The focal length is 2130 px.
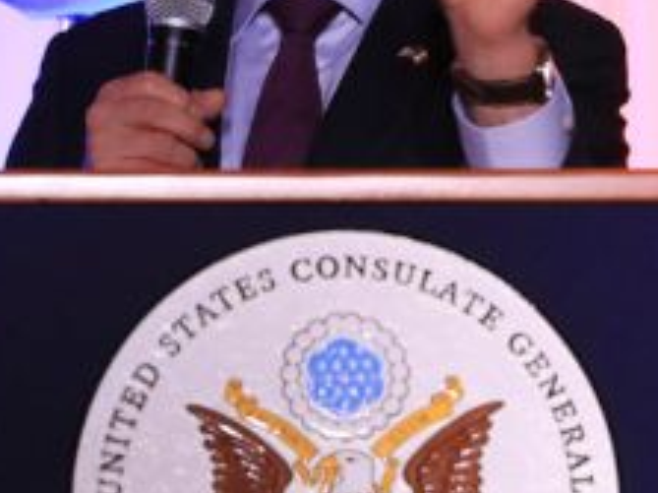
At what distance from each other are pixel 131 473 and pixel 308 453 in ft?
0.26

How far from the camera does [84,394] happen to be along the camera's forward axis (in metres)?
0.97

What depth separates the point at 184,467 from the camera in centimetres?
96

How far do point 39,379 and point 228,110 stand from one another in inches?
40.9

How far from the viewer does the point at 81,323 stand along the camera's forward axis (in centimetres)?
99

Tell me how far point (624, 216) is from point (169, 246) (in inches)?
8.4

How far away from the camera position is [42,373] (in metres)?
0.98

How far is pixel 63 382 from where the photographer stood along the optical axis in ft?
3.20

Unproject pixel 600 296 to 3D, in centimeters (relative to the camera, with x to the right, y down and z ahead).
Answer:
(13, 2, 99)

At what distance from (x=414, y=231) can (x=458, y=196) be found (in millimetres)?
29

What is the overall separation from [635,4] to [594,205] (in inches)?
109

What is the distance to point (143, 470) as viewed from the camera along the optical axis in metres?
0.96

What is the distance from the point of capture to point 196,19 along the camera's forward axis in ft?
5.47

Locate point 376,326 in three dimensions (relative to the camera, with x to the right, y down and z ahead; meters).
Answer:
(0.02, 0.04, 0.97)

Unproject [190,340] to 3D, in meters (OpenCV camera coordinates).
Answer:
(-0.06, 0.04, 0.98)

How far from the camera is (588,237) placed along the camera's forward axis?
1003 mm

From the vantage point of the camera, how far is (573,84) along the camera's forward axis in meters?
1.83
